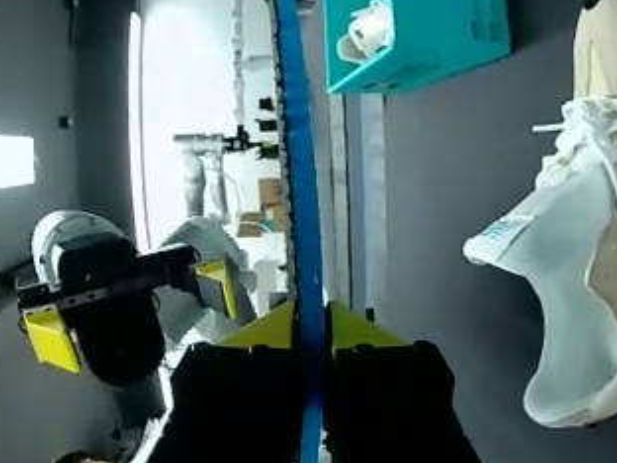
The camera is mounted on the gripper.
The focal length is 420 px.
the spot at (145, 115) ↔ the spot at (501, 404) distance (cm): 500
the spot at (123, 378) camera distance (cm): 28
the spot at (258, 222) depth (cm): 459
